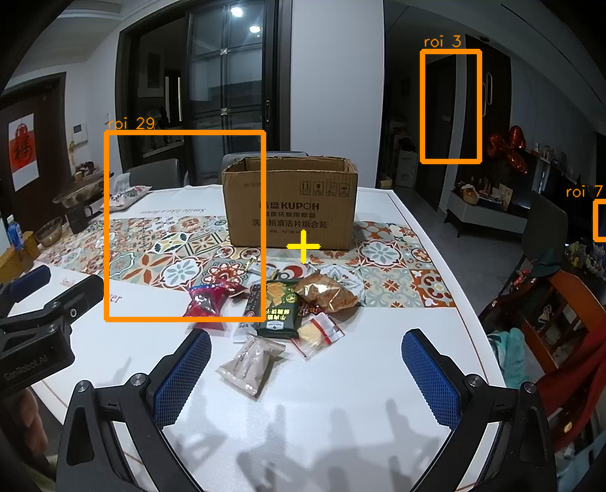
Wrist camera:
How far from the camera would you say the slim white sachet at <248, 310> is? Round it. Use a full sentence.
The slim white sachet at <248, 310> is at a depth of 12 in.

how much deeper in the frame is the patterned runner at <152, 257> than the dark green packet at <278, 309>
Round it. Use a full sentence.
Along the viewing axis, the patterned runner at <152, 257> lies beyond the dark green packet at <278, 309> by 5 in.

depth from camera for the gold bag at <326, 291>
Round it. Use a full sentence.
From where the picture was taken, the gold bag at <326, 291> is about 12 in away.

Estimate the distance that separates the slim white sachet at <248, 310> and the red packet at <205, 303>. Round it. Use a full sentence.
The actual distance between the slim white sachet at <248, 310> and the red packet at <205, 303> is close to 2 in.

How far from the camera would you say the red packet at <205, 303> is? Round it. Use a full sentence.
The camera is separated from the red packet at <205, 303> by 11 in.

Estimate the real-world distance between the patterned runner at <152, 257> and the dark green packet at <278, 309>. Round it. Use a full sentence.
A string stretched from the patterned runner at <152, 257> to the dark green packet at <278, 309> would measure 13 in.

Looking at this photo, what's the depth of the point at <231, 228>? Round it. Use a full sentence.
The point at <231, 228> lies at roughly 17 in from the camera.

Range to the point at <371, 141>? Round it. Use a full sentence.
The distance between the lens and the point at <371, 141> is 54 in.

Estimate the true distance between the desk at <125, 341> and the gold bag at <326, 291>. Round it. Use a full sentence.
The distance separating the desk at <125, 341> and the gold bag at <326, 291> is roughly 12 in.

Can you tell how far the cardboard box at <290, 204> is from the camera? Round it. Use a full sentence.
Along the camera's viewing axis, the cardboard box at <290, 204> is 15 in out.

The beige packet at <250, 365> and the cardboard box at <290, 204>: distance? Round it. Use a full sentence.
The beige packet at <250, 365> and the cardboard box at <290, 204> sit about 10 in from each other.

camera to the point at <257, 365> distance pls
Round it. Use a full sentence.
From the viewpoint of this photo, the point at <257, 365> is 9 in away.

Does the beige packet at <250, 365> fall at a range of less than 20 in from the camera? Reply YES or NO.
YES.

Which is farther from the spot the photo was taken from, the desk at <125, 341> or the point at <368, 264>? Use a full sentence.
Measured from the camera, the farther of the desk at <125, 341> and the point at <368, 264> is the point at <368, 264>.

